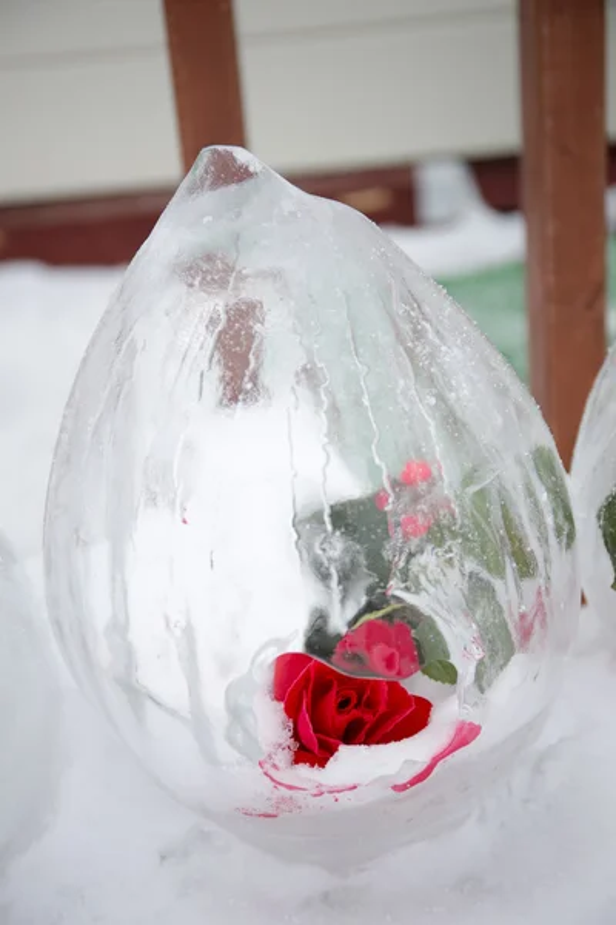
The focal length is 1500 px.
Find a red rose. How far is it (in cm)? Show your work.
Pixel: (342, 708)
Edges: (274, 696), (427, 723)
Apparent size = √((427 - 274)² + (723 - 696)²) = 155 px
Real size ≈ 5.7 cm
Depth = focal length · real size / apparent size = 1500 · 5.7 / 155 = 55.2 cm
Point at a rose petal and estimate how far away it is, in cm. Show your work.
Pixel: (441, 756)
Edges: (398, 793), (476, 723)
Apparent size = √((476 - 398)² + (793 - 723)²) = 105 px
Real size ≈ 3.9 cm
Depth = focal length · real size / apparent size = 1500 · 3.9 / 105 = 55.7 cm
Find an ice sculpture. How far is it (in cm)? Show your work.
Pixel: (305, 524)
Edges: (213, 148), (379, 851)
Apparent size = √((379 - 213)² + (851 - 148)²) = 722 px
Real size ≈ 26.5 cm
Depth = focal length · real size / apparent size = 1500 · 26.5 / 722 = 55.1 cm
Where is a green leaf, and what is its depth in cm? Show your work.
Pixel: (488, 629)
Edges: (481, 575), (493, 682)
Apparent size = √((493 - 481)² + (682 - 575)²) = 108 px
Real size ≈ 4.0 cm
Depth = focal length · real size / apparent size = 1500 · 4.0 / 108 = 55.6 cm
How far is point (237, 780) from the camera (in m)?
0.56
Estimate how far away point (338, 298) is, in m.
0.55
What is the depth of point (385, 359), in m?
0.55
